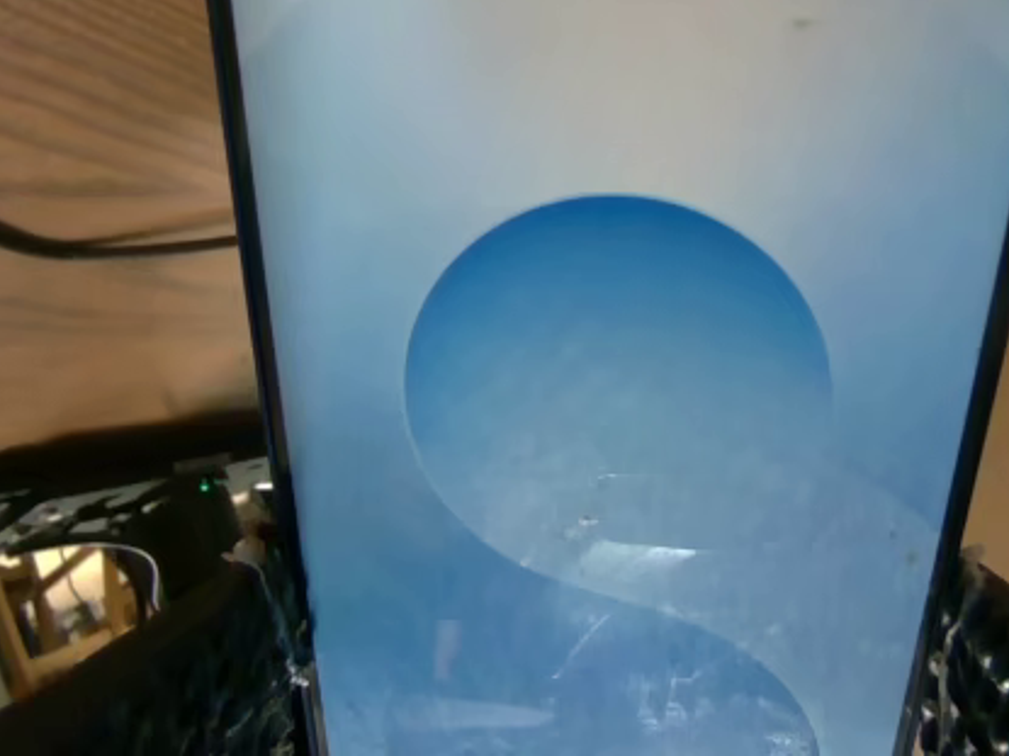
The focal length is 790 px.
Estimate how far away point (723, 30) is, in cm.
7.1
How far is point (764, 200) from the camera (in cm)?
7.6
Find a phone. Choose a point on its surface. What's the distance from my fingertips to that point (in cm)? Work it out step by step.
Where the fingertips would meet: at (615, 599), depth ≈ 9.5 cm
Phone: at (643, 115), depth ≈ 7.4 cm
Forward = object depth − fingertip depth = 7.4 − 9.5 = -2.1 cm
Right of the fingertips ≈ 0.3 cm
Down from the fingertips ≈ -5.3 cm
Total distance = √(forward² + right² + down²) = √((-2.1)² + 0.3² + (-5.3)²) = 5.7 cm
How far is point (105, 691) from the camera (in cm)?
6.2
